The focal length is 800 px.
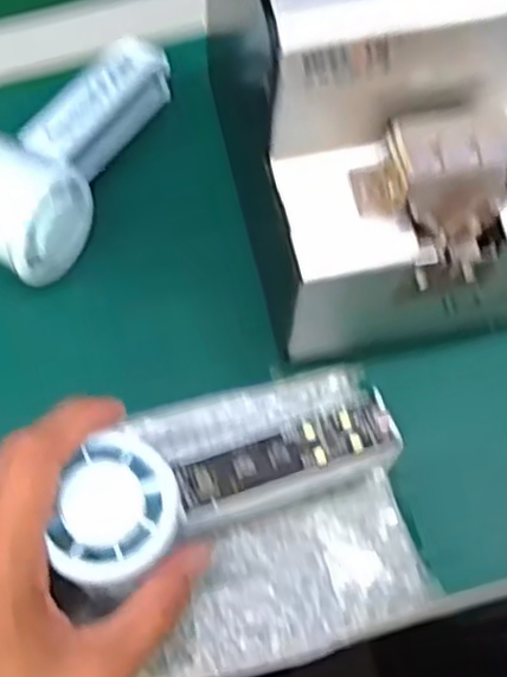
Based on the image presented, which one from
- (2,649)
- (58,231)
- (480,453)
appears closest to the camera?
(2,649)

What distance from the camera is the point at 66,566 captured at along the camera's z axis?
28.0cm

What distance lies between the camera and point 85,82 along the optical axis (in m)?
0.428

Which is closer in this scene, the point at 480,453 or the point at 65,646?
the point at 65,646

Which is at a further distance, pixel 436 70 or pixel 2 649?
pixel 436 70

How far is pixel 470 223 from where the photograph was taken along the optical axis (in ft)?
1.083

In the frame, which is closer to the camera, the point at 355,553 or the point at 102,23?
the point at 355,553

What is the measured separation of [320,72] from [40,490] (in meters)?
0.181

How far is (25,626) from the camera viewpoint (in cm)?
26.5

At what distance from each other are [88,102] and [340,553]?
0.855ft

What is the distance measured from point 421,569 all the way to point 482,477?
10.8cm

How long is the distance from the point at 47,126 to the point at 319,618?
0.272m

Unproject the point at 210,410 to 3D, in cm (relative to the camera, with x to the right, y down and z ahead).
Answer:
(-2.1, 3.4, 37.2)

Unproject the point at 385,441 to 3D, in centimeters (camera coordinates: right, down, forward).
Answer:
(5.4, 4.3, 33.0)

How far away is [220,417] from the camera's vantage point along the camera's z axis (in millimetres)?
370

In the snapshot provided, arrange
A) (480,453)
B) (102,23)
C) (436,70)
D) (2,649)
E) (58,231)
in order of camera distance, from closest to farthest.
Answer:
(2,649), (436,70), (58,231), (480,453), (102,23)

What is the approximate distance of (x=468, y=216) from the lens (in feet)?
1.081

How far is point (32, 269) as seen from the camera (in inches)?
14.94

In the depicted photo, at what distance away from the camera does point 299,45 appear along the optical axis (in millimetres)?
288

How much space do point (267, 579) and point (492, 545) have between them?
0.156 m

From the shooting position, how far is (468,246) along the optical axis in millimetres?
334

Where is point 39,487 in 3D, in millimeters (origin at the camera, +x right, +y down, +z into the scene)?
(-77, 54, 279)

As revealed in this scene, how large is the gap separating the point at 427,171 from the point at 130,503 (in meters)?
0.167
